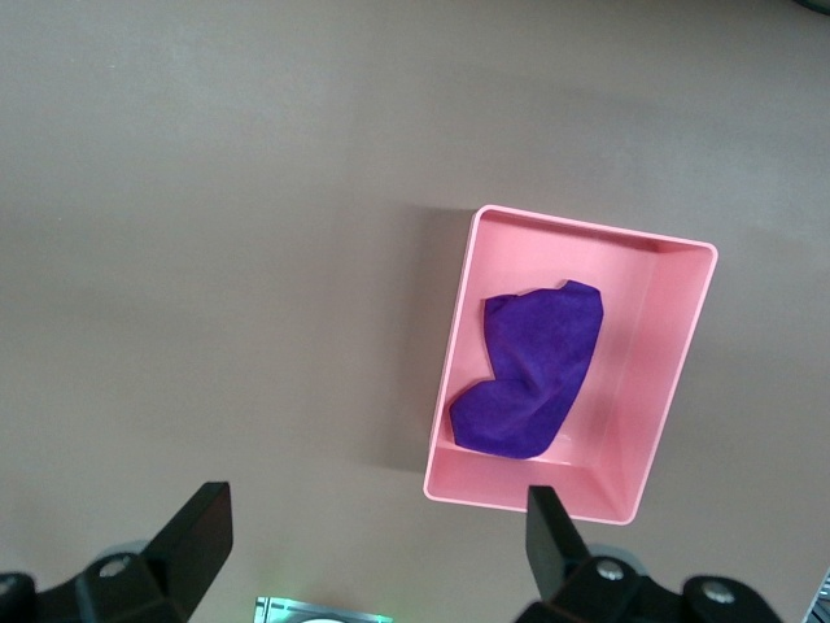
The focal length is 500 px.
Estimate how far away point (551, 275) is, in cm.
58.1
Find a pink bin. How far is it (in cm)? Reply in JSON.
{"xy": [652, 278], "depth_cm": 57.9}
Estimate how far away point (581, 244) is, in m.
0.57
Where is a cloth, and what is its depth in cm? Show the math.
Location: (540, 331)
Endpoints: (497, 455), (551, 289)
Size in the image = √((551 - 497)² + (455 - 289)²) = 175 px
Actual size ≈ 21.7 cm
Depth = focal length × actual size / size in the image = 500 × 21.7 / 175 = 62.0 cm
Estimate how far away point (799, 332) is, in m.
0.60
